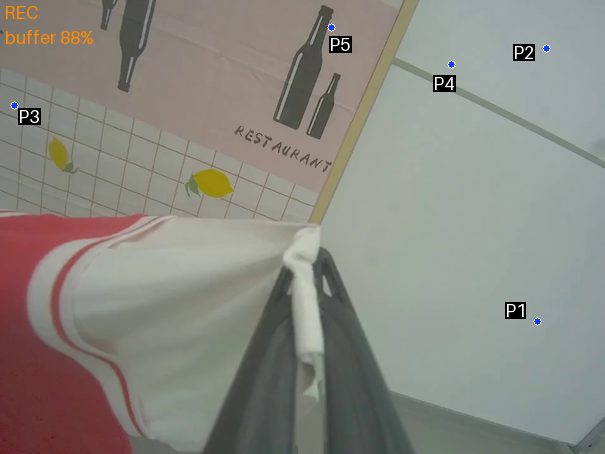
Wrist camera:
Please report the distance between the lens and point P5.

Around 48.0 centimetres

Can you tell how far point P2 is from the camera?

Around 58.6 centimetres

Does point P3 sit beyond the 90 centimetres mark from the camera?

No

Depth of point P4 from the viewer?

Around 59.8 centimetres

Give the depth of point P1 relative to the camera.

Around 83.9 centimetres

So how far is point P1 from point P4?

Around 71.3 centimetres

